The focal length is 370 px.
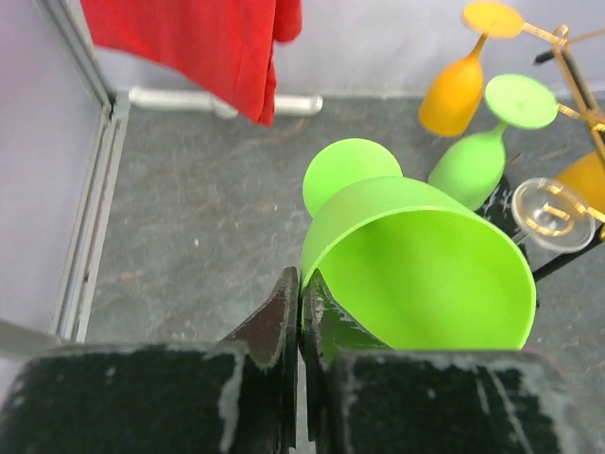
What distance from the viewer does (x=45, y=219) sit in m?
0.570

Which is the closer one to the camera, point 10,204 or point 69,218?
point 10,204

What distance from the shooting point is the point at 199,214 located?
625 mm

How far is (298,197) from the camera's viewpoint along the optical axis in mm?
653

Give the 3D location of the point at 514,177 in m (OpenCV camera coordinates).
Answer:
(0.397, -0.094, 0.703)

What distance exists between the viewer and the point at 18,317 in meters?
0.502

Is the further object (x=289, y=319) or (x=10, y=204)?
(x=10, y=204)

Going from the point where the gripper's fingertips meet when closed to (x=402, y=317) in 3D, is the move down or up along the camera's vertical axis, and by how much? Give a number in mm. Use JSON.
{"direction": "down", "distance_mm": 26}

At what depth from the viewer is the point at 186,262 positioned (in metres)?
0.585

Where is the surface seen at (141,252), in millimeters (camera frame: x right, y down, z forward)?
(-267, 41, 588)

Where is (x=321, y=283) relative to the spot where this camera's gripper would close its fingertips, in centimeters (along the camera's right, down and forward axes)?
(0.7, 0.0, -2.6)

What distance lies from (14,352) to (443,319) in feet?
0.914

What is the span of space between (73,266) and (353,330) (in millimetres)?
637

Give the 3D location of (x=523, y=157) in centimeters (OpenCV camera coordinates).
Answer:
(42.8, -13.7, 72.8)

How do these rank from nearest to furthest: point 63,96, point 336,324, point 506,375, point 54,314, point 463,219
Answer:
point 506,375
point 336,324
point 463,219
point 54,314
point 63,96

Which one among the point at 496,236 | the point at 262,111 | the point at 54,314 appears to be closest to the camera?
the point at 496,236

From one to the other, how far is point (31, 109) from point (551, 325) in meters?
0.862

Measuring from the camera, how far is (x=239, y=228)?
61.8 cm

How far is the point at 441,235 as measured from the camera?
6.75 inches

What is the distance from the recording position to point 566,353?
55.6cm

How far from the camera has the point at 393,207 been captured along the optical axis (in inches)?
4.59

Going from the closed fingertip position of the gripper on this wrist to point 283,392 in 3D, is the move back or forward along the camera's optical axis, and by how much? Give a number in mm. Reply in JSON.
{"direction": "back", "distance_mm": 102}

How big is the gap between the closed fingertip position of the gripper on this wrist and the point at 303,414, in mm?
64

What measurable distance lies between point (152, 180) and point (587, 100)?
2.098ft

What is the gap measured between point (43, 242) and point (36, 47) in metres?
0.300

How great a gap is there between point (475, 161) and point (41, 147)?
24.78 inches
